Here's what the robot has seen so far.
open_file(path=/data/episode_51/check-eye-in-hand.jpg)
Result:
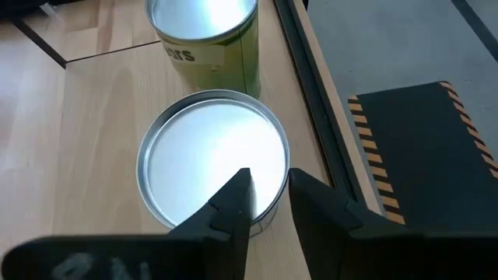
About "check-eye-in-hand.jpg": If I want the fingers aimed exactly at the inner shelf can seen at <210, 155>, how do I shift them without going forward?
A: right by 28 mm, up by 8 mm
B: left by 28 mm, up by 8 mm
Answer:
B: left by 28 mm, up by 8 mm
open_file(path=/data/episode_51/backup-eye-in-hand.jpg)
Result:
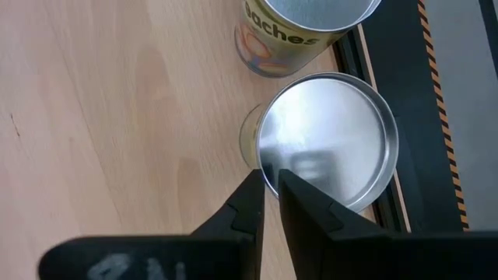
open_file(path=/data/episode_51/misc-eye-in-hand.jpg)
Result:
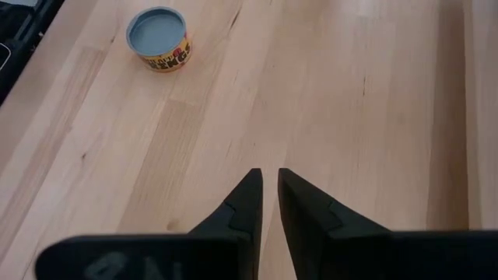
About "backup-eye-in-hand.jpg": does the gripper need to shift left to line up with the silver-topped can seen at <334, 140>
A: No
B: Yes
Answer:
A: No
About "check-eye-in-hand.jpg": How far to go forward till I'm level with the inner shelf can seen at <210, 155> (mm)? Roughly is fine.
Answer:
9 mm
